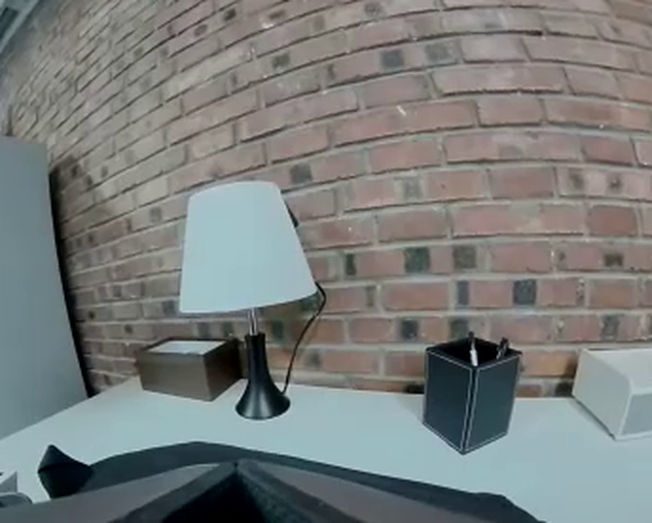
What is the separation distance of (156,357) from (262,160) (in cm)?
46.0

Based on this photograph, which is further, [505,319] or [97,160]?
[97,160]

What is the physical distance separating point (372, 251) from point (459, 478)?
14.43 inches

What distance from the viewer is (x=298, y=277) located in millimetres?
402

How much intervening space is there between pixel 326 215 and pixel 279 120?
0.688 ft

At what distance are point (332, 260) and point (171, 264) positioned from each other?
1.265 feet

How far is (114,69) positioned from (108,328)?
2.631 feet

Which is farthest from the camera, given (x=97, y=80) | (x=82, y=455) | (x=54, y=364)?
(x=97, y=80)

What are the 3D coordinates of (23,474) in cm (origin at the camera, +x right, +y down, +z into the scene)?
(-42.4, 29.8, 18.5)

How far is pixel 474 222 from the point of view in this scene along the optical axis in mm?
487

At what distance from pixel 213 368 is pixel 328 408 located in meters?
0.23

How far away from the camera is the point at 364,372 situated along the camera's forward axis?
1.743ft

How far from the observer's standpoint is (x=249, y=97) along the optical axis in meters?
0.56

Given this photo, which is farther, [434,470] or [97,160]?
[97,160]

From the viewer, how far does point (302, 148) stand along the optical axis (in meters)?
0.54

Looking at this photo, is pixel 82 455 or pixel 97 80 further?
pixel 97 80

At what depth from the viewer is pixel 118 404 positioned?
0.43 meters

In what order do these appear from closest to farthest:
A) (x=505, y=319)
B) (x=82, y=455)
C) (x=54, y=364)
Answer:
(x=82, y=455)
(x=505, y=319)
(x=54, y=364)

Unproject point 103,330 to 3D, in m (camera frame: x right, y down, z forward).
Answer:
(-0.692, 0.196, 0.701)

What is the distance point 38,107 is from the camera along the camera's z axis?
74.8 centimetres

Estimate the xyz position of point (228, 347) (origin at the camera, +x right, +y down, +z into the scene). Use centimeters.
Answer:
(-19.9, 17.8, 55.3)

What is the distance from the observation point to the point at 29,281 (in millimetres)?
542

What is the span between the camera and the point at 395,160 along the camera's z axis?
511 mm
